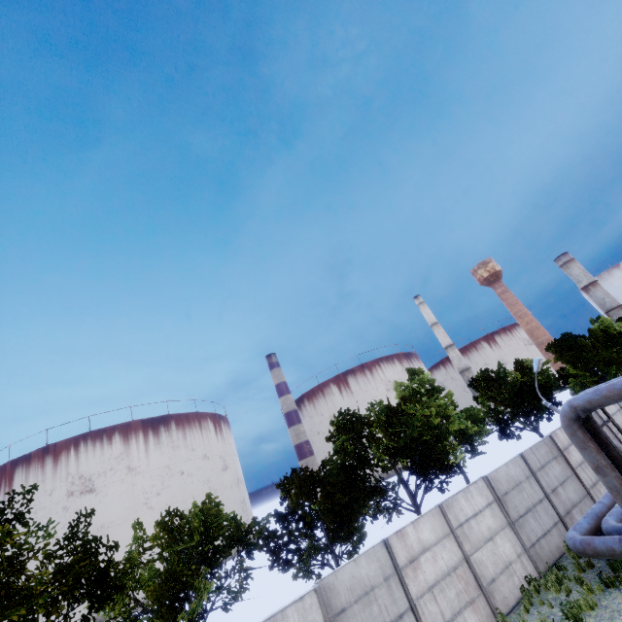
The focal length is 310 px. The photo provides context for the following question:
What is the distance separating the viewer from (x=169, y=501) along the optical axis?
6019 cm

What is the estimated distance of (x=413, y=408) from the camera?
644 inches

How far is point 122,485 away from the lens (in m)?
58.2

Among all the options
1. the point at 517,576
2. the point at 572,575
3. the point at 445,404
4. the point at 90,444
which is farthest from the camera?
the point at 90,444

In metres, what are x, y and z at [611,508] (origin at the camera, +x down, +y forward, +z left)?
(7.97, 12.53, -12.12)

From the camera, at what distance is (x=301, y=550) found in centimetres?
1472

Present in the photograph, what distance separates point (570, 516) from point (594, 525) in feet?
9.27

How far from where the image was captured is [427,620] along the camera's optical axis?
9.92 m

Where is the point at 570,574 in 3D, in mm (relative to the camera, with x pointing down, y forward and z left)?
(9770, 11516, -9590)

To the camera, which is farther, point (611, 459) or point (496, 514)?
point (496, 514)

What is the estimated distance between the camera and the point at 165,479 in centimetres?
6197

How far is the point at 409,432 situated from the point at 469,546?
4425 millimetres

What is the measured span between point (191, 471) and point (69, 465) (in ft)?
72.2

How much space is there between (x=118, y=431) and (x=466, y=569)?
69810 mm

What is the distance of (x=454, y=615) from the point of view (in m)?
10.3

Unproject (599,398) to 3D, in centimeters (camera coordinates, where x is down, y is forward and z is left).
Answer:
(274, 970, -899)

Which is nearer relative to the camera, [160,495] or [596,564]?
[596,564]

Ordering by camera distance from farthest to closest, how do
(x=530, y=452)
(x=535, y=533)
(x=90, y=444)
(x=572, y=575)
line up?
(x=90, y=444) → (x=530, y=452) → (x=535, y=533) → (x=572, y=575)

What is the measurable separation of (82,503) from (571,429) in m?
73.0

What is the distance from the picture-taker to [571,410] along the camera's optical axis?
34.0ft

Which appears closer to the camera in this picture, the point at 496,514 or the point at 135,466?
the point at 496,514

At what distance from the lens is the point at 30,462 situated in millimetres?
58031

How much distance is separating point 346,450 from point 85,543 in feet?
35.7
